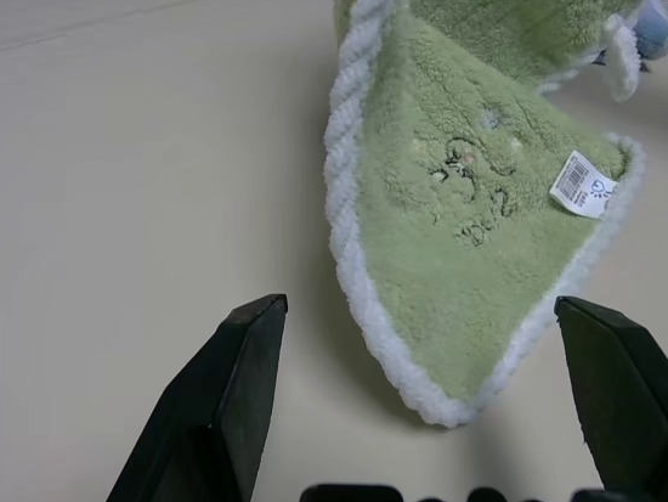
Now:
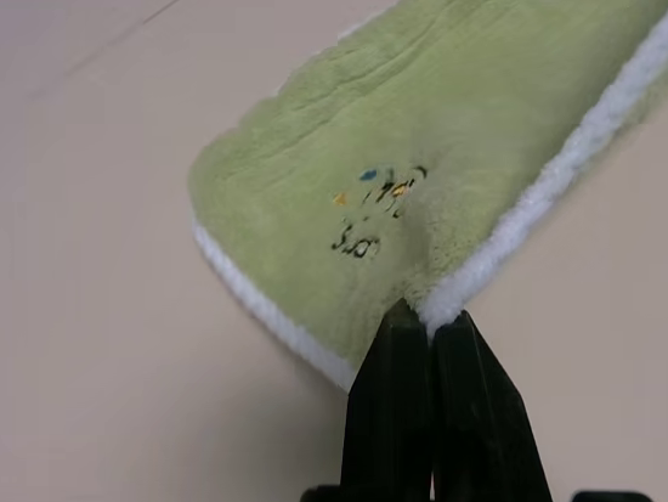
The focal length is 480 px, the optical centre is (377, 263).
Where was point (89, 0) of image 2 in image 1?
out of view
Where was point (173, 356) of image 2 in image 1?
out of view
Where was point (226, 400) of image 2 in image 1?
out of view
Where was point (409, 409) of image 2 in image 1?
on the gripper
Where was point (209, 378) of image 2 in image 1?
out of view
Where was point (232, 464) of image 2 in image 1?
out of view
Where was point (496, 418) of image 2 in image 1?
on the gripper
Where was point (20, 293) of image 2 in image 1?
out of view
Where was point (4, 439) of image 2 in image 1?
out of view
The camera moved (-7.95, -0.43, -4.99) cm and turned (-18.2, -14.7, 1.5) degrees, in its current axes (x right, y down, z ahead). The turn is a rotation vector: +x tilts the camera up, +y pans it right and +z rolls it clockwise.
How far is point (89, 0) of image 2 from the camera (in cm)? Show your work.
In image 1: out of view, so can't triangulate
Depth ≈ 36.6 cm
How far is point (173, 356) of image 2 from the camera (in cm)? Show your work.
In image 1: out of view, so can't triangulate
Depth ≈ 22.7 cm
